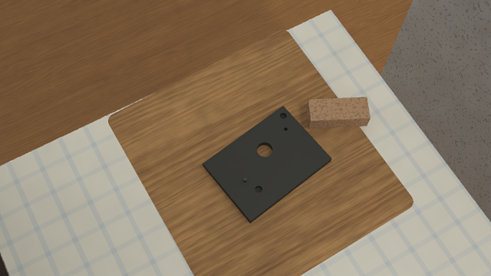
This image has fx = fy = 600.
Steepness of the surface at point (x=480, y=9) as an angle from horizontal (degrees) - 90°
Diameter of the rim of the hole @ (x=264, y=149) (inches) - 1 inch
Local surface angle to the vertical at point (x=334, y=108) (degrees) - 90°
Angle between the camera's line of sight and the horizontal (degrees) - 66°
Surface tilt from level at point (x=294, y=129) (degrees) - 0°
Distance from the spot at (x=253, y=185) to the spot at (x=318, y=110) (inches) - 7 inches
